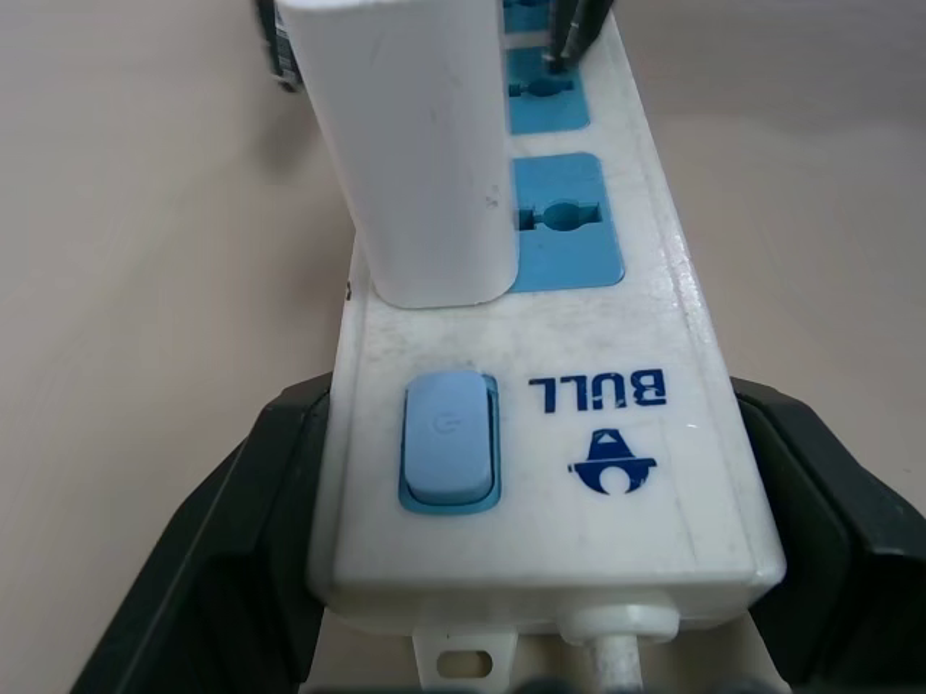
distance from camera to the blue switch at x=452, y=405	3 inches
